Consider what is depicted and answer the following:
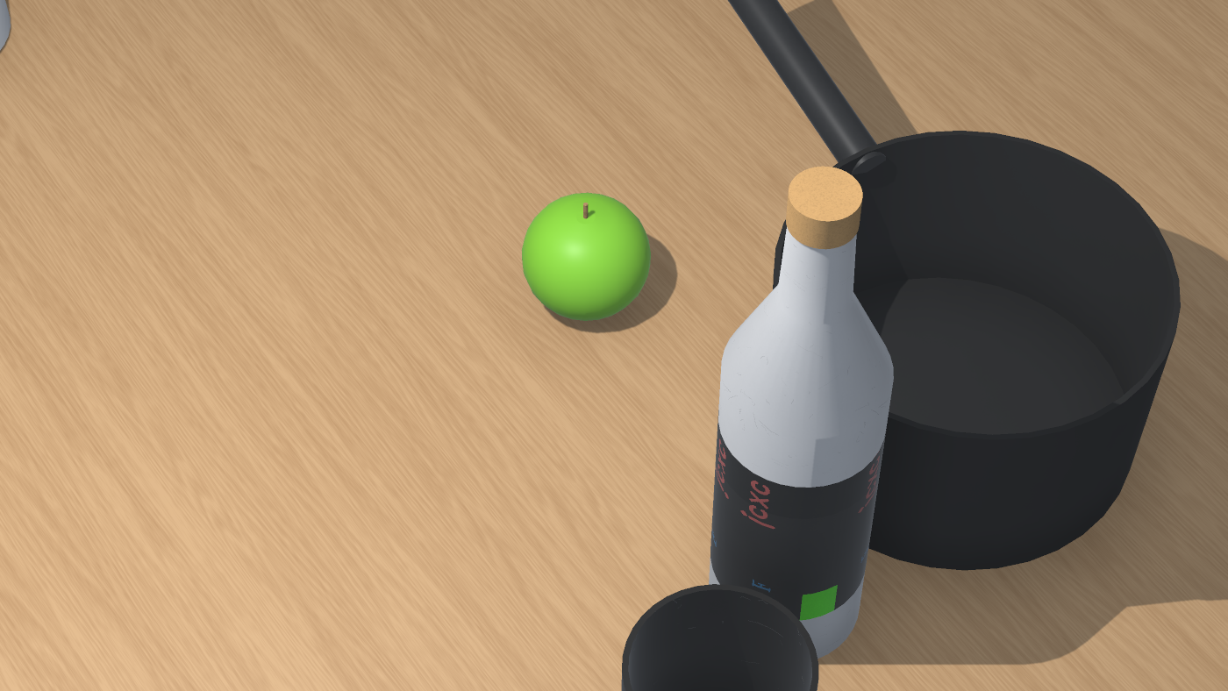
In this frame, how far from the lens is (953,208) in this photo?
1.284 m

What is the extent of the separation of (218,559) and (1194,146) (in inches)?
24.06

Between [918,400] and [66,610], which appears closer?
[66,610]

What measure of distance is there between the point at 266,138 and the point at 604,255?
24.9 centimetres

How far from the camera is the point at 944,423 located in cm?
126.4

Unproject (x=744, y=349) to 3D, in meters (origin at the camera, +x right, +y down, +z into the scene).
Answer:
(0.056, 0.002, 1.036)

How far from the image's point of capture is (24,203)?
53.81 inches

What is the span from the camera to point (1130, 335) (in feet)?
4.115

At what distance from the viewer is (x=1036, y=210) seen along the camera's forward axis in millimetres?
1269

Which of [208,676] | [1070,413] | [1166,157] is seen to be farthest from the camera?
[1166,157]

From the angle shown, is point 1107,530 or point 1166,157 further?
point 1166,157

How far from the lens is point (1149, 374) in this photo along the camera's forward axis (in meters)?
1.143

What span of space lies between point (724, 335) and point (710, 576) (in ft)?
0.575

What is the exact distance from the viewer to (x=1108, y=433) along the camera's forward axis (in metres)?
1.149

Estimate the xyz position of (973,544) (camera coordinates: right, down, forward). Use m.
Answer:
(0.179, 0.099, 1.191)

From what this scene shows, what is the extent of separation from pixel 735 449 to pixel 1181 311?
0.367 metres

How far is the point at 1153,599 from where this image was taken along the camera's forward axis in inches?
47.25
